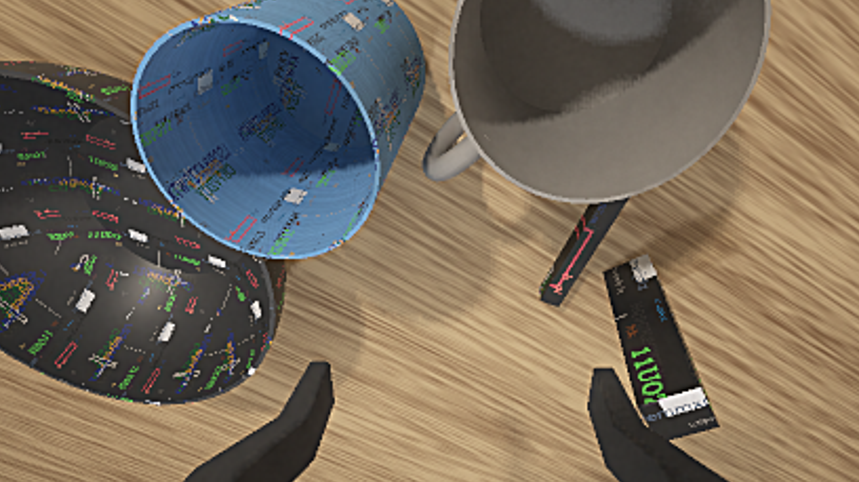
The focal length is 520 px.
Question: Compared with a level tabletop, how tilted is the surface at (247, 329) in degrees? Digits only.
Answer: 64

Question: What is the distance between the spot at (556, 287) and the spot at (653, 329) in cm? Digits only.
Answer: 7

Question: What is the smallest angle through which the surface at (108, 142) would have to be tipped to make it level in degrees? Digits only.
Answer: 0

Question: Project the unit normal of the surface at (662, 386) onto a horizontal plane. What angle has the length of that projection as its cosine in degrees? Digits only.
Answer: 1

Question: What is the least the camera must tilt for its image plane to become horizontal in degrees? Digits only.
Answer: 32

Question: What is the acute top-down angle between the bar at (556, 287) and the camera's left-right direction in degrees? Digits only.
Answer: 71

